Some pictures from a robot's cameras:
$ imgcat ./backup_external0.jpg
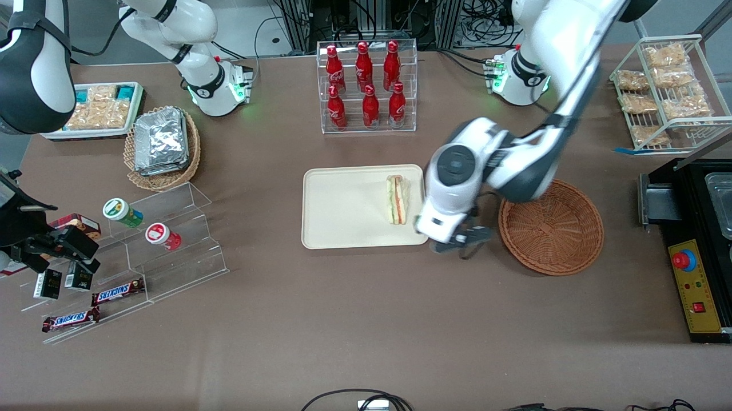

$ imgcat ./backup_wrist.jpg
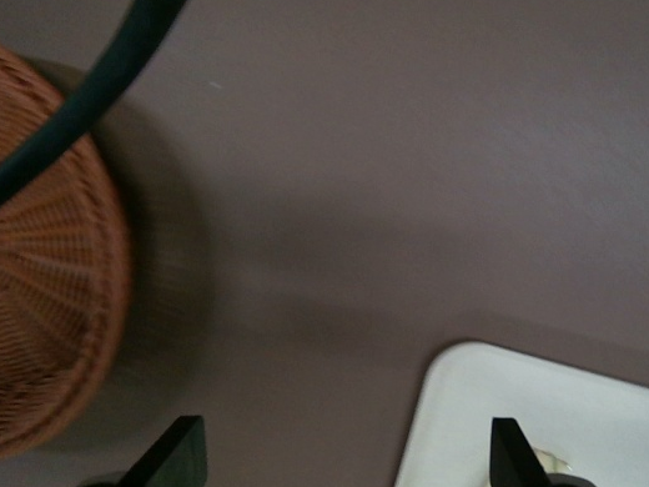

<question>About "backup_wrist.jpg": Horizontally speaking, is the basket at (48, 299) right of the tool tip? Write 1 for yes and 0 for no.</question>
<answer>0</answer>
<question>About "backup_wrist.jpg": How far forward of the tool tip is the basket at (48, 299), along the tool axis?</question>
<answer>About 0.188 meters</answer>
